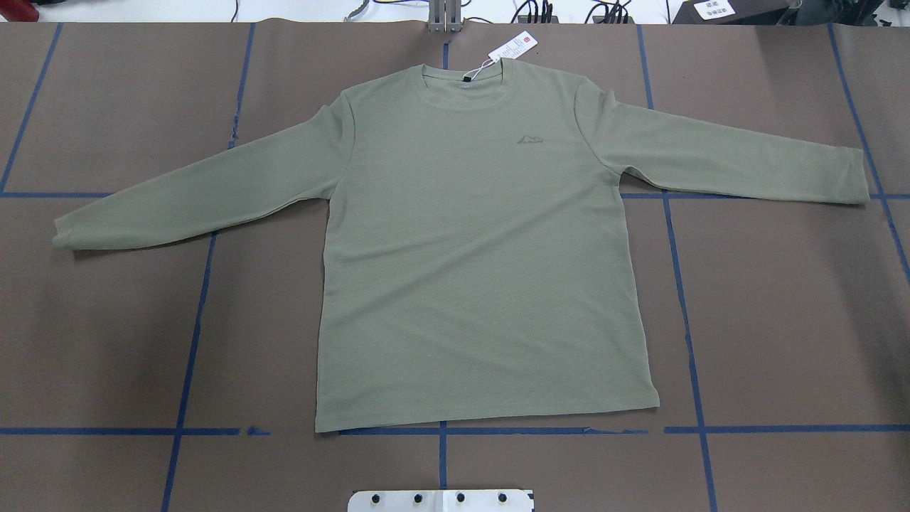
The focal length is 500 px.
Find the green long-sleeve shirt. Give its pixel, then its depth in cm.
(478, 268), 85.2 cm
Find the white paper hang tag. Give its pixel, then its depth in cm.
(521, 44), 102.3 cm
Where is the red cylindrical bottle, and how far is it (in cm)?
(12, 10), 112.2 cm
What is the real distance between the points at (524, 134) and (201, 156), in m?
0.604
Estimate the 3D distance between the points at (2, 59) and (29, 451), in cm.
76.9
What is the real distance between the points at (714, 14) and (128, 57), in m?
1.232
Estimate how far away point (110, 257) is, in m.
0.850
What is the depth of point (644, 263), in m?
0.856
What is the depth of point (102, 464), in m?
0.735
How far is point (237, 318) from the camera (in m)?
0.817
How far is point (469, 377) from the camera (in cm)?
78.4
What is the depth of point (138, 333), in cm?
80.2
